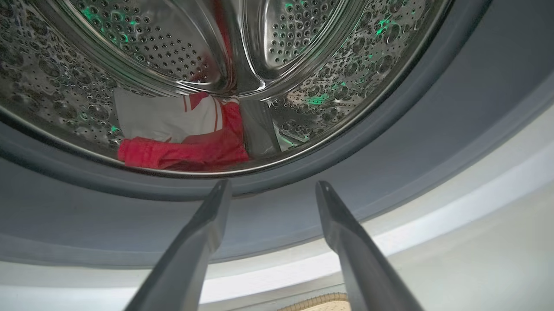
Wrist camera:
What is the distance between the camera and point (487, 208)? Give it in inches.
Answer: About 5.4 inches from the camera.
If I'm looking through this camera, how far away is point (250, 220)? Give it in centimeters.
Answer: It's 17.2 centimeters away.
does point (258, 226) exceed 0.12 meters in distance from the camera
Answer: yes
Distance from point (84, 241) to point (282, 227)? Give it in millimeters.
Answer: Somewhere around 134 millimeters.
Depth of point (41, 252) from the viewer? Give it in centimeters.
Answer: It's roughly 11.7 centimeters from the lens.
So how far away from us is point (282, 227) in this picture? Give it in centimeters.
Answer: Somewhere near 16.6 centimeters.
